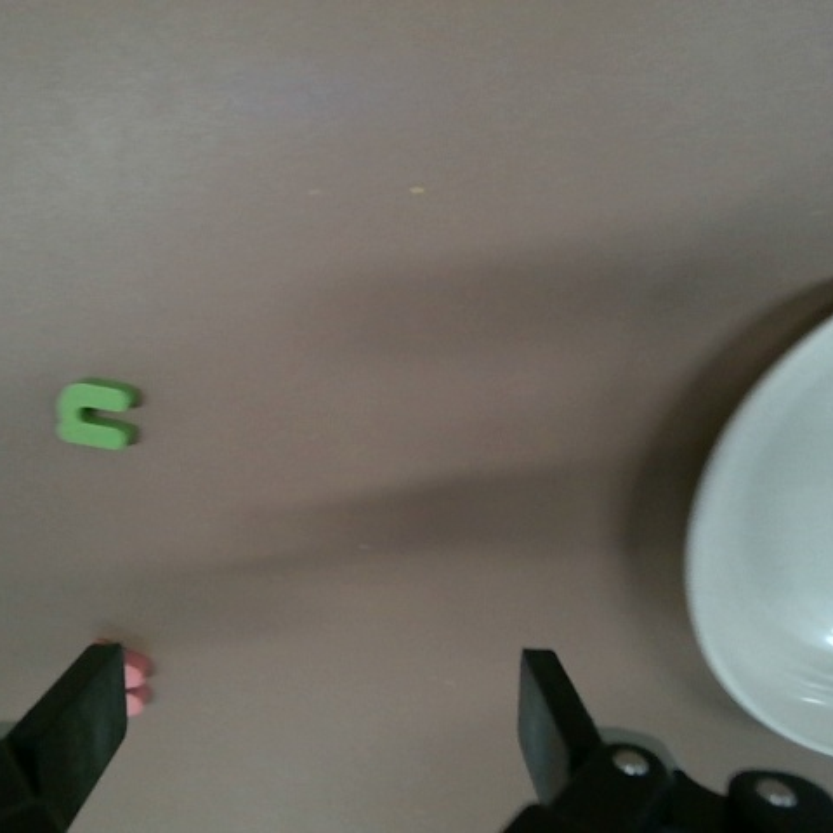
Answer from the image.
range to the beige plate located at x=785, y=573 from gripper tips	19.1 centimetres.
